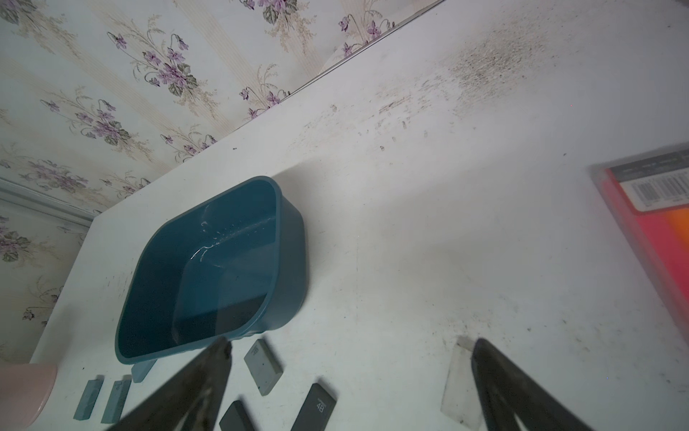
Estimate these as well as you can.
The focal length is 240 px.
[request] Does the blue eraser at (142, 374) lie closer to the camera than the black eraser at (319, 404), or farther from it?
[reply] Farther.
[request] Does the blue eraser at (142, 374) have to be shifted right or left in the frame to come in line with the gripper?
[reply] Right.
[request] Quick check: is the black eraser at (319, 404) to the right of the end effector?
[reply] No.
[request] Approaching the black eraser at (319, 404): gripper down or up in the image?
[reply] Down.
